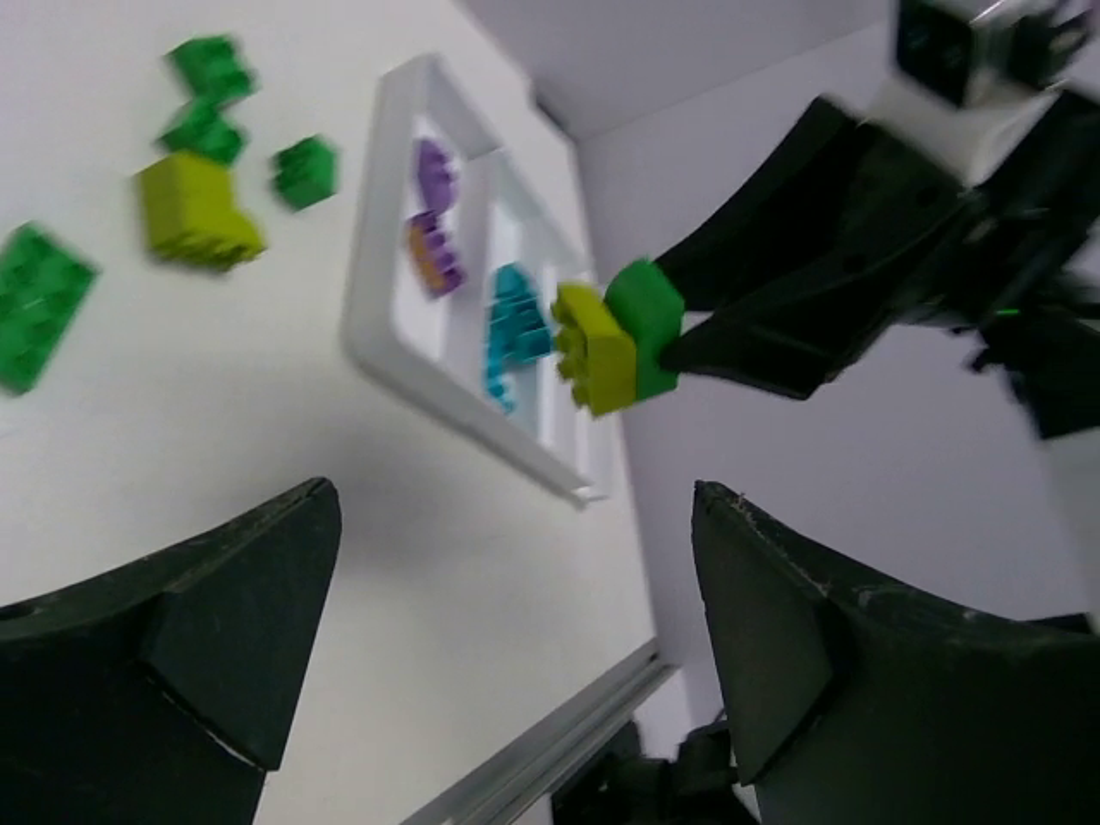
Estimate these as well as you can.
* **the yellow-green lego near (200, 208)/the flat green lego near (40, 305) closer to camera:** the flat green lego
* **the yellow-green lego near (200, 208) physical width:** 4.8 centimeters
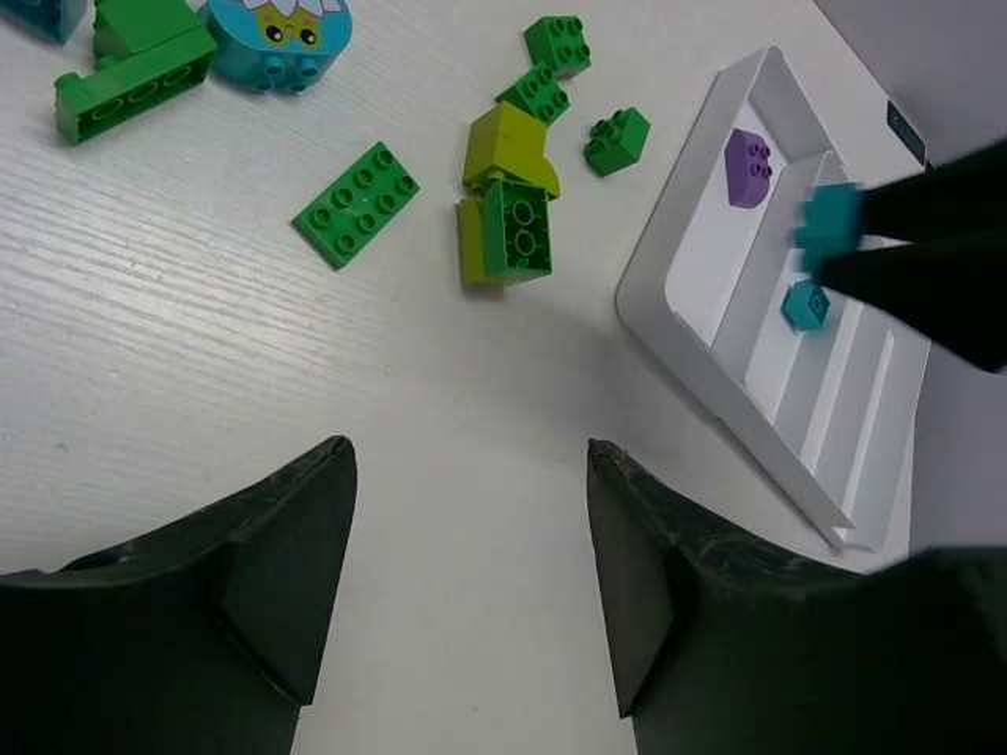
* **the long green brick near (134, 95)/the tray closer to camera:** the long green brick
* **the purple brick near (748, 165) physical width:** 3.6 centimeters
